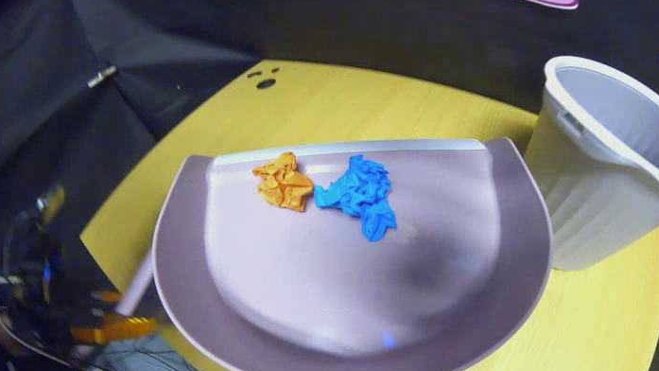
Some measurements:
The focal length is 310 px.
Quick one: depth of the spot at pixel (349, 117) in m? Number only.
0.368

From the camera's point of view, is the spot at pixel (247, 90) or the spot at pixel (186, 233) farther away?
spot at pixel (247, 90)

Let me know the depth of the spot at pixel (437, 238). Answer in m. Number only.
0.152

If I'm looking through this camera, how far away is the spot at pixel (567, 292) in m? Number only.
0.177

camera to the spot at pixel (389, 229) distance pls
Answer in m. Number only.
0.160

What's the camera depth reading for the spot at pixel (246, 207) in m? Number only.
0.183

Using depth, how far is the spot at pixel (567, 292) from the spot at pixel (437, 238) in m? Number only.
0.154

